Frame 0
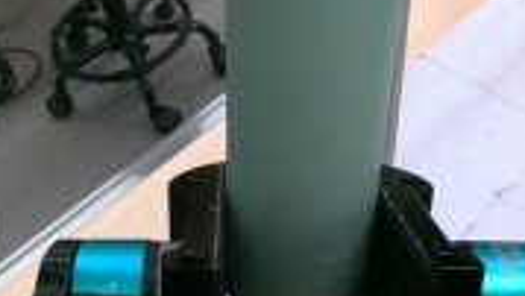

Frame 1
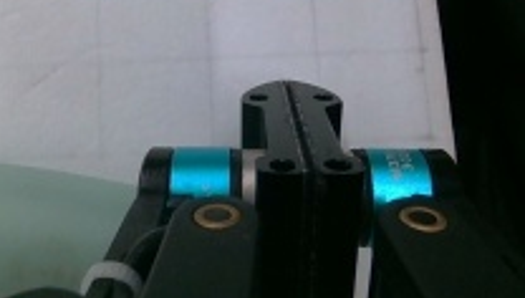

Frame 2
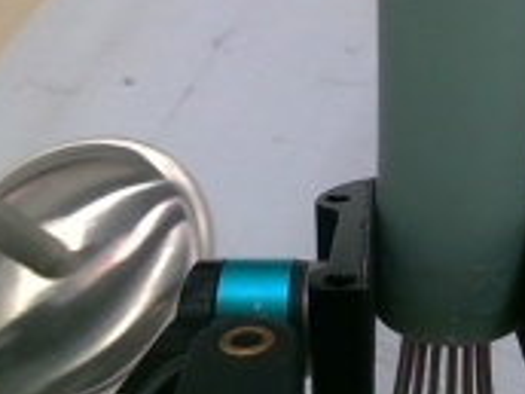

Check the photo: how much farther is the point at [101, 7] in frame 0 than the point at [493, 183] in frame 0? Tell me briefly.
3.0 feet farther.
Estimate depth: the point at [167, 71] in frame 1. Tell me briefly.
About 0.4 feet.
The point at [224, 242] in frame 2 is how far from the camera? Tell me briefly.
Its depth is about 1.1 feet.
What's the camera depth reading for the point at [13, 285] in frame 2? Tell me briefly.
I'd estimate 1.1 feet.
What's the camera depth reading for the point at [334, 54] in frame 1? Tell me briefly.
Maybe 0.4 feet.
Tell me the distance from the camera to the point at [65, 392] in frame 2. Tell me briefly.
Roughly 1.0 feet from the viewpoint.
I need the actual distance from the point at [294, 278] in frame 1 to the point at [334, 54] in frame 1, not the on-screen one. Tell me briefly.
Estimated: 0.2 feet.
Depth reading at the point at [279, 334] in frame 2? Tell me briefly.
Looks like 0.2 feet.
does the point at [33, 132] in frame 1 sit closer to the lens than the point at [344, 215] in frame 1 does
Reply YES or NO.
NO
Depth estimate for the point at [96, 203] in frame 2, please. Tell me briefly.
1.1 feet, roughly.
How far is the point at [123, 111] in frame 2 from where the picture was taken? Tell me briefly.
It's roughly 1.3 feet from the lens.
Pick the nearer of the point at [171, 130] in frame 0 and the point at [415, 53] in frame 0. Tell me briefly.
The point at [415, 53] in frame 0, I think.
